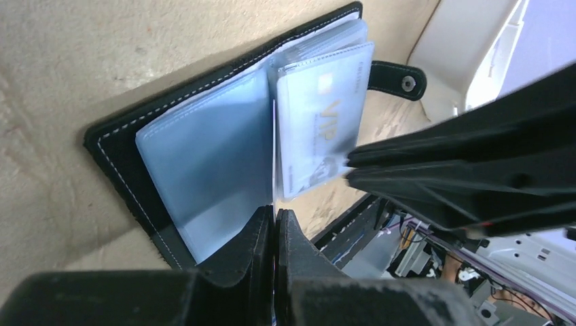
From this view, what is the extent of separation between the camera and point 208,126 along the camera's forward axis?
0.12 m

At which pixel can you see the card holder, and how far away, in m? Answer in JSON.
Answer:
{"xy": [112, 153], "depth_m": 0.100}

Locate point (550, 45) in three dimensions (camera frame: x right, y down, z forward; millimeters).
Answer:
(484, -223, 543)

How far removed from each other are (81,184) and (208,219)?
60 millimetres

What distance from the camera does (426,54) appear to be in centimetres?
26.1

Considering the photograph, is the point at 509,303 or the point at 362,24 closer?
the point at 362,24

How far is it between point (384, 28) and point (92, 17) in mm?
188

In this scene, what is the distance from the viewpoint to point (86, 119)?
0.09 meters

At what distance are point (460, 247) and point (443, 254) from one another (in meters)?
1.10

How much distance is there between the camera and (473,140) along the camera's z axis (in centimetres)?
15.4

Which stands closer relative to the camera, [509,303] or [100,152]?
[100,152]

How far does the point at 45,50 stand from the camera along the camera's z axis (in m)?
0.08

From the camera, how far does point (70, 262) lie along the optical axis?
4.41 inches

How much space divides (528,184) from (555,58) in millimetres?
598

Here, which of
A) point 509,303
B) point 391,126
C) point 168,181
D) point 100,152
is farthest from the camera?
point 509,303

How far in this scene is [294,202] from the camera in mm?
237

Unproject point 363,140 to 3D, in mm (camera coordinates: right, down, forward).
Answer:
(70, -24, 287)

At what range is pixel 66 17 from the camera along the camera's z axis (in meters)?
0.08
